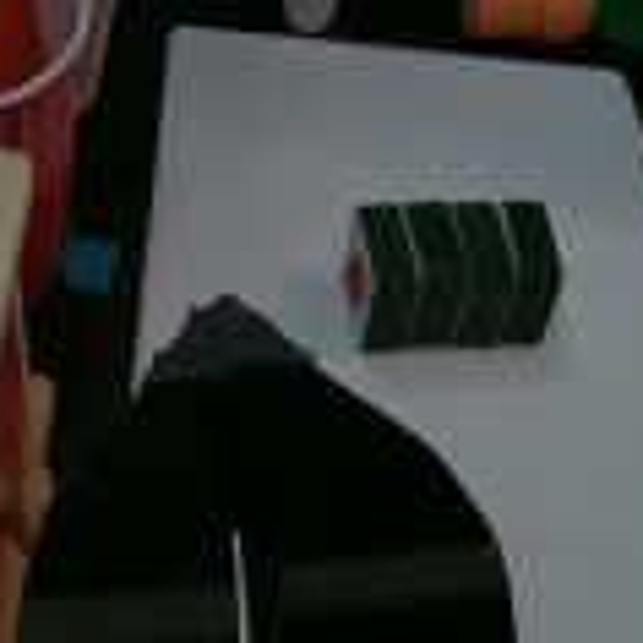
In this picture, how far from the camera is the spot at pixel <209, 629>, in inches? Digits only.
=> 3.4
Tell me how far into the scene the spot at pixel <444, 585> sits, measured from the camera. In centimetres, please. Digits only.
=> 7.9
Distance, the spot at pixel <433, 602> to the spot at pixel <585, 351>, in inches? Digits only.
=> 10.9
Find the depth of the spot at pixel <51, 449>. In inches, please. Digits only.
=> 11.3
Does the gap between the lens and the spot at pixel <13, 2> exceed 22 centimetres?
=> yep
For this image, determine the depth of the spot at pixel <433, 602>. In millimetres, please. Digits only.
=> 78
